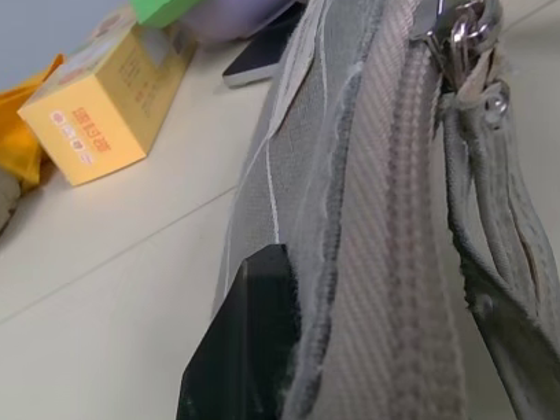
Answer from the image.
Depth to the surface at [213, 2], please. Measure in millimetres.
387 millimetres.
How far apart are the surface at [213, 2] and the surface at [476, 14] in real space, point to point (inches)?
14 inches.
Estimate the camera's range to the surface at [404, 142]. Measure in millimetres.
62 millimetres.
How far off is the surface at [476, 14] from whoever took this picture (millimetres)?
70 millimetres.
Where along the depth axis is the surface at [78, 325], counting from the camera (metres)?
0.23 metres.
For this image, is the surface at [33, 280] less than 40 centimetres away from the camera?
Yes.
